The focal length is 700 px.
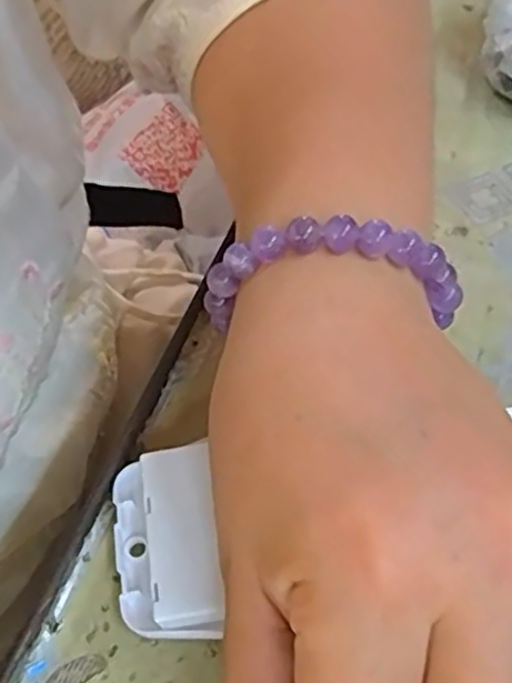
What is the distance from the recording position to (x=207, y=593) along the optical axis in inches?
6.55

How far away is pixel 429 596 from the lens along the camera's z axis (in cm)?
11.1

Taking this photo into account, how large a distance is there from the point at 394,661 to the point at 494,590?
0.02 metres

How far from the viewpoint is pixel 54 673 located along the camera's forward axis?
168 millimetres

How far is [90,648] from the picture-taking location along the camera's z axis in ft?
0.57

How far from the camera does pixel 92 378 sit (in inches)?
12.80

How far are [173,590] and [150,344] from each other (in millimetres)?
224

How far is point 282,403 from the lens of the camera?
136 mm

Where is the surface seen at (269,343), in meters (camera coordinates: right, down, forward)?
(0.002, 0.001, 0.149)

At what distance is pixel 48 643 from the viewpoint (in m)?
0.17

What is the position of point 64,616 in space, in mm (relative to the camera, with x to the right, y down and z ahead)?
(-51, 74, 177)

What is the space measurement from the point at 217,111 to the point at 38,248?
9.8 cm

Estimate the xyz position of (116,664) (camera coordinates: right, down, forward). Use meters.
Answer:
(-0.036, 0.083, 0.171)

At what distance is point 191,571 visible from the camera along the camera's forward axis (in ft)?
0.56

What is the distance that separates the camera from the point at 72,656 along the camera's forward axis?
0.17 metres

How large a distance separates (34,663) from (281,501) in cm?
9.3
